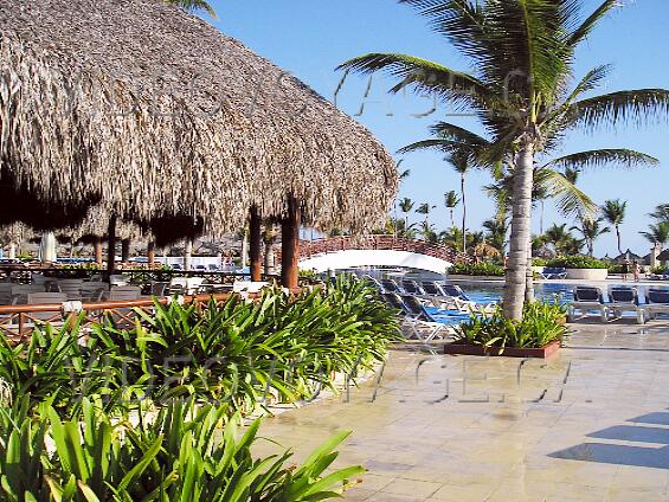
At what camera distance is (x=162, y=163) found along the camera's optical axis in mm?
8221

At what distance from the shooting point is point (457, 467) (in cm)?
528

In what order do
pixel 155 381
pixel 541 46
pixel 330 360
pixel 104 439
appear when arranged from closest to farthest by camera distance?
pixel 104 439, pixel 155 381, pixel 330 360, pixel 541 46

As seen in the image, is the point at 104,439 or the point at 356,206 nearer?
the point at 104,439

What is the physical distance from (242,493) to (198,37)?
9175 millimetres

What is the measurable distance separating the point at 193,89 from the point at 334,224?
3.38 m

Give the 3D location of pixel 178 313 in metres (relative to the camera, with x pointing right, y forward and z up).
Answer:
(-1.44, 6.98, -0.57)

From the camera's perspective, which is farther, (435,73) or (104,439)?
(435,73)

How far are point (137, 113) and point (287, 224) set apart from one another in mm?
3957

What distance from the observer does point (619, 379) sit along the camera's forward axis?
30.2ft

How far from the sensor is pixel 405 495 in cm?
463

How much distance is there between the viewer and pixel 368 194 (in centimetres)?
1127

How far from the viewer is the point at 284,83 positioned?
11629 mm

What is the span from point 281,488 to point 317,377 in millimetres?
4158

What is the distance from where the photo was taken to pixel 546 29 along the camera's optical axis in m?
10.5

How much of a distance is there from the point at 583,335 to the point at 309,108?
279 inches

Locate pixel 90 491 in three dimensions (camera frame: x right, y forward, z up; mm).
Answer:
(-1012, 3142, -1000)

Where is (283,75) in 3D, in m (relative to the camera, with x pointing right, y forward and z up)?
(-0.82, 12.12, 2.82)

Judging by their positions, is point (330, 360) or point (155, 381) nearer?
point (155, 381)

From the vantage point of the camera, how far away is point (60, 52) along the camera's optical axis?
7.40 meters

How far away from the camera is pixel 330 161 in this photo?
10368mm

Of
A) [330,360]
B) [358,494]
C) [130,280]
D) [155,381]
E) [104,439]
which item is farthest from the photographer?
[130,280]

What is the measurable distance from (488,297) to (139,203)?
1913 centimetres
